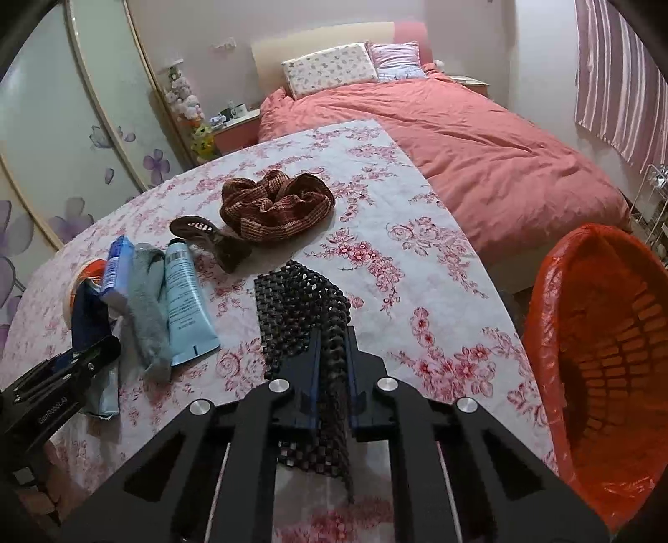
[request] Calculate the distance from the spot at <492, 142> to the spot at <144, 361>. (in cm) Answer in a sentence.
[reply] Measured in 3D, the distance from the spot at <492, 142> to the spot at <144, 361> is 110.2 centimeters.
[request] Please report the distance between the lens and the spot at <492, 142>. (in cm) Tell me briefly.
[reply] The depth of the spot at <492, 142> is 75.4 centimeters.
[request] How far away from the viewer does the spot at <354, 249> sit? (in cm) Answer in a sentence.
[reply] In this image, the depth of the spot at <354, 249> is roughly 17.4 centimeters.
[request] Which is closer: the spot at <494, 311>, the spot at <453, 221>? Answer in a sentence.
[reply] In this photo, of the spot at <494, 311> and the spot at <453, 221>, the one closer to the camera is the spot at <494, 311>.
[request] What distance is the spot at <501, 413> from the camera at? (in cm) Answer in a sentence.
[reply] Looking through the camera, the spot at <501, 413> is about 9.1 centimeters away.
[request] Find the depth of the spot at <389, 320>. (in cm) Answer in a sentence.
[reply] The range from the camera to the spot at <389, 320> is 13.6 centimeters.
[request] Depth reading at the spot at <144, 361>? (in cm) Answer in a sentence.
[reply] The estimated depth of the spot at <144, 361> from the camera is 12.1 centimeters.
[request] Distance from the spot at <453, 221> to the spot at <501, 413>? (in cm) Answer in a sentence.
[reply] In the real scene, the spot at <501, 413> and the spot at <453, 221> are separated by 13.5 centimeters, point to point.
